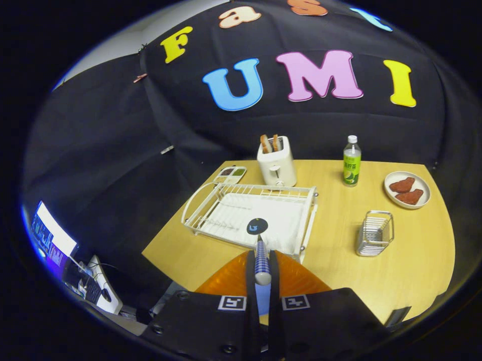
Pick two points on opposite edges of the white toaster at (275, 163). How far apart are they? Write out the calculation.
Actual size ≈ 12.4 cm
Edge pixels: (260, 168), (293, 159)
Size in the image = √((293 - 260)² + (168 - 159)²) = 34 px
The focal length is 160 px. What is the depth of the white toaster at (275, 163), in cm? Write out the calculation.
Distance = focal length × actual size / size in the image = 160 × 12.4 / 34 = 58.4 cm
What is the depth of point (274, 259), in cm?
12.2
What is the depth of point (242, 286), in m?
0.082
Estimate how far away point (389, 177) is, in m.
0.515
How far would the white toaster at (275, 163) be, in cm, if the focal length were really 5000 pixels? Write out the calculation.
Distance = focal length × actual size / size in the image = 5000 × 12.4 / 34 = 1823.5 cm
